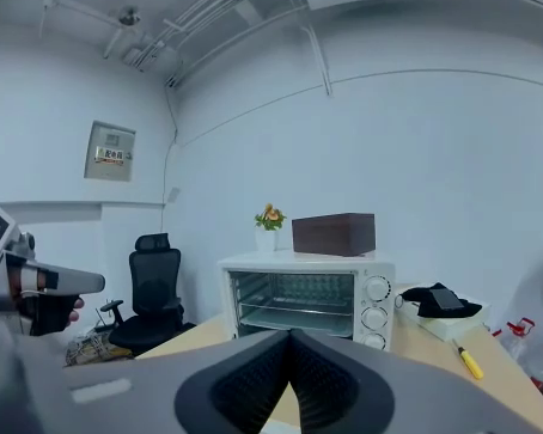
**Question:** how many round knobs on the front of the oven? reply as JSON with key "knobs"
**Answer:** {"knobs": 3}

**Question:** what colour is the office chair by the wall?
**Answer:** The office chair is black.

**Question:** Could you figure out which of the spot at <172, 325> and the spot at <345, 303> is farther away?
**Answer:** The spot at <172, 325>

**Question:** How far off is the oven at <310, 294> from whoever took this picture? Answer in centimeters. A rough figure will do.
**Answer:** 60 centimetres

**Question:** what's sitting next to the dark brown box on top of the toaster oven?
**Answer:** A small white pot of flowers is next to the brown box.

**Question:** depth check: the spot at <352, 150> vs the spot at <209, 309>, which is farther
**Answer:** The spot at <209, 309>

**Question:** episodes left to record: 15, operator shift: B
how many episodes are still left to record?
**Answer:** 15 episodes

